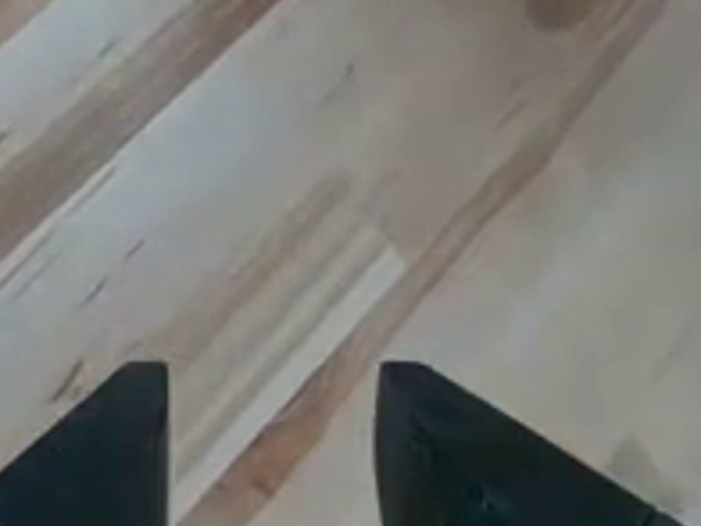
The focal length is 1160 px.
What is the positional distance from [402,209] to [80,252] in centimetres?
10.5

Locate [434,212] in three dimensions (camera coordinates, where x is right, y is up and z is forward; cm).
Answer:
(2.5, 1.6, 37.5)

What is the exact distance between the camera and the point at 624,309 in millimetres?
406

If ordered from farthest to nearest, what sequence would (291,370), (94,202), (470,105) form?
(470,105)
(291,370)
(94,202)

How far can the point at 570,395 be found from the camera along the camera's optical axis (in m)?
0.393

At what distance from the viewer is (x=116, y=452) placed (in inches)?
3.26

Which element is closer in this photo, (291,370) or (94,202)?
(94,202)

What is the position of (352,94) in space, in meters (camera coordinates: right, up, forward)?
(-0.001, 0.053, 0.365)

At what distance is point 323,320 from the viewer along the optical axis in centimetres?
35.4

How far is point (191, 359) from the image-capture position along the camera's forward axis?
334 millimetres

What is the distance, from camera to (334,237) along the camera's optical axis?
35.8 cm

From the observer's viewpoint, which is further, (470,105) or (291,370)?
(470,105)

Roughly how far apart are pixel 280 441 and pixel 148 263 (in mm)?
66

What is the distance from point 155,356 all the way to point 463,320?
0.103m

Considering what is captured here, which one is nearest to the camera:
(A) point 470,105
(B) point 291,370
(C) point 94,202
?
(C) point 94,202

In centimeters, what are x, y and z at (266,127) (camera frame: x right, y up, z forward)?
(-2.6, 4.1, 35.1)

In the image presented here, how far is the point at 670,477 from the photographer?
40.9 centimetres

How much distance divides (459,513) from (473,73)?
1.025 ft

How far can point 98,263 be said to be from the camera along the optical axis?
1.061 feet

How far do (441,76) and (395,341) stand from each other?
0.087 m

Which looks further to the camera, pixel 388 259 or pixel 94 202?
pixel 388 259

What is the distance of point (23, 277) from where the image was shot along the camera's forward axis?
1.027 feet

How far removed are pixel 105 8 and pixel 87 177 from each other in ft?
0.164
